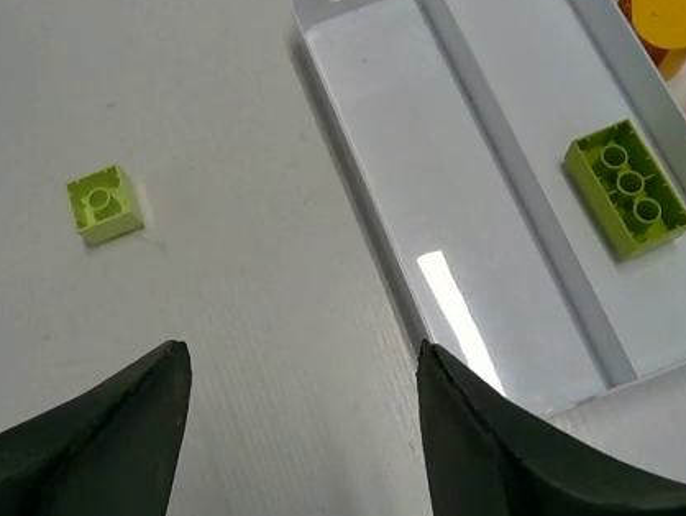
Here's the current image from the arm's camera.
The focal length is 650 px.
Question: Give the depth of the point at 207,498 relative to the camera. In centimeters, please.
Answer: 31.0 cm

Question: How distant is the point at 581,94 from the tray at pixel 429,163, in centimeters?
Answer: 9.5 cm

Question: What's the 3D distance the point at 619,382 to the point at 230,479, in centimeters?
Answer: 19.4 cm

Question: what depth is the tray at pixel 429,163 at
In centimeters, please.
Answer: 35.8 cm

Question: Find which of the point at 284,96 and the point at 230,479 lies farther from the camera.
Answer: the point at 284,96

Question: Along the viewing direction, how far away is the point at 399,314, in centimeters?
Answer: 33.3 cm

